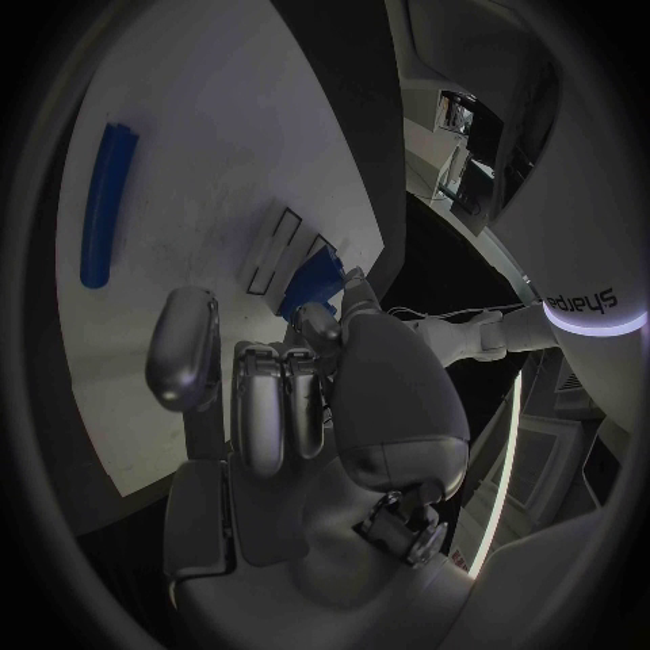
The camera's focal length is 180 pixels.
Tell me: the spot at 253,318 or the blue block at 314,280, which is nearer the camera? the blue block at 314,280
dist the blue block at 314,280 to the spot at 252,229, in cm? around 5.5 cm
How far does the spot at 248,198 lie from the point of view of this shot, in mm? around 93 mm
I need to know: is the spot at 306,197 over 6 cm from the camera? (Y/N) Y
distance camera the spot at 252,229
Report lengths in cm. around 10.9 cm
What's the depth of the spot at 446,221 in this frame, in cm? around 109.0 cm
